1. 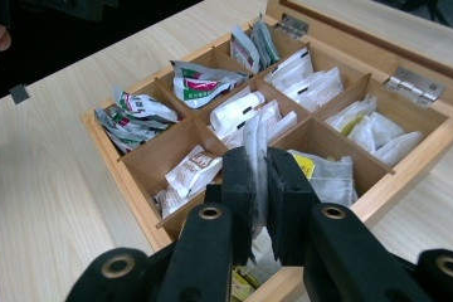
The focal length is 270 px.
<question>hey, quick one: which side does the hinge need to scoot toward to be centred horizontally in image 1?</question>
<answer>left</answer>
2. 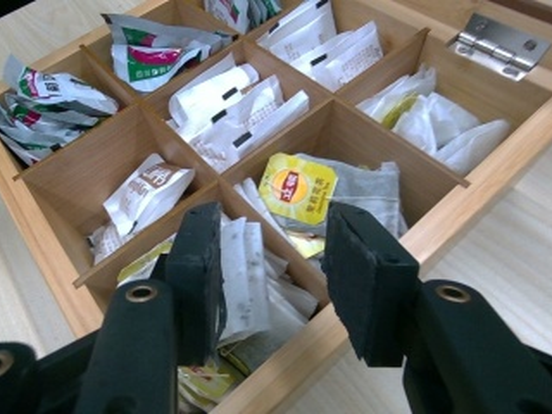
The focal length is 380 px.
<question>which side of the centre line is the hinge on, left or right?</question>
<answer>right</answer>
